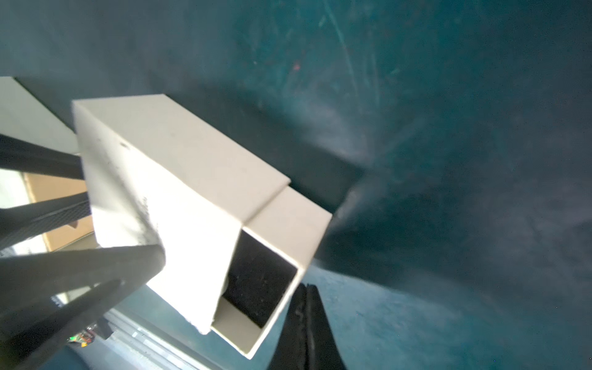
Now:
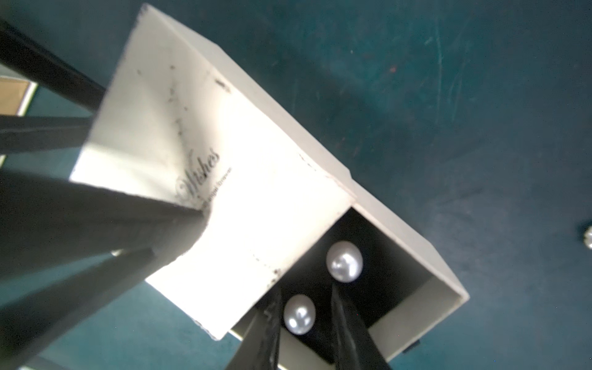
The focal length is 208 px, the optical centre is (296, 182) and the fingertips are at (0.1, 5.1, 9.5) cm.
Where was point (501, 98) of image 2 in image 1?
[429, 57]
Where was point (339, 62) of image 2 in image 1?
[250, 76]
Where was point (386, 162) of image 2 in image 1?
[322, 164]
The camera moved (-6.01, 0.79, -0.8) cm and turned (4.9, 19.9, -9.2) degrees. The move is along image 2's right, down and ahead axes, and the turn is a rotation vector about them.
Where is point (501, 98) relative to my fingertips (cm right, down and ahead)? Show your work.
Same point in image 1: (429, 57)
Lens distortion: small
Corrected for the turn = (429, 57) rotated by (-4.9, -19.9, 9.2) degrees = (353, 109)
Shift in x = 353 - 501 = -148 px
Pixels from centre = 353 - 296 = 57 px
Depth = (focal length * move right - pixels from centre * move ahead) / shift = (208 * (-6.01) - 57 * (-0.8)) / (-148) = (-1250.08 - (-45.6)) / (-148) = -1204.48 / (-148) = 8.1 cm
Right of the camera: about 8.0 cm
Down from the camera: about -3.1 cm
Offset = (right, down, depth) - fingertips = (8.0, -3.1, 8.1) - (0.1, 5.1, 9.5) = (7.9, -8.2, -1.4) cm
If I closed now, would that point be between the fingertips? no
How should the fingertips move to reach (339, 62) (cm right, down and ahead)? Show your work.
Same point in image 1: (250, 76)
Lens distortion: small
Corrected for the turn = (250, 76) rotated by (-4.9, -19.9, 9.2) degrees = (188, 73)
Shift in x = 188 - 339 = -151 px
Pixels from centre = 188 - 296 = -108 px
Depth = (focal length * move right - pixels from centre * move ahead) / shift = (208 * (-6.01) - (-108) * (-0.8)) / (-151) = (-1250.08 - 86.4) / (-151) = -1336.48 / (-151) = 8.9 cm
Right of the camera: about 1.8 cm
Down from the camera: about -4.8 cm
Offset = (right, down, depth) - fingertips = (1.8, -4.8, 8.9) - (0.1, 5.1, 9.5) = (1.7, -9.9, -0.6) cm
If I closed now, would that point be between the fingertips? no
